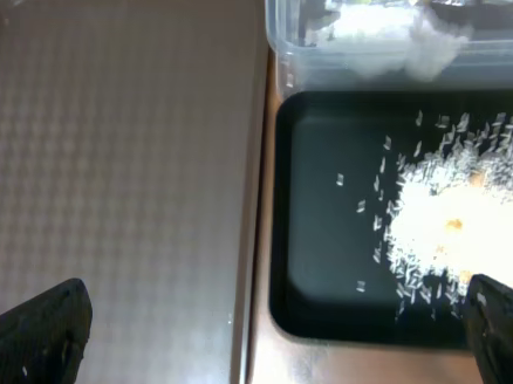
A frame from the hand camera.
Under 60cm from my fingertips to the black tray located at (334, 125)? yes
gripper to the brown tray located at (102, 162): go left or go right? Looks like left.
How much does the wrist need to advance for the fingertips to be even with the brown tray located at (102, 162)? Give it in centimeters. The brown tray located at (102, 162): 25cm.
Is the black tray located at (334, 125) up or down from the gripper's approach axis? Go down.
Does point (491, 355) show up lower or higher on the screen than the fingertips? Point (491, 355) is lower in the photo.
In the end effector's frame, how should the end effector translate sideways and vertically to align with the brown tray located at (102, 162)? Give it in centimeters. It's 16cm to the left and 7cm down in the gripper's frame.
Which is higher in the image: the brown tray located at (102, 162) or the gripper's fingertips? The brown tray located at (102, 162) is higher in the image.
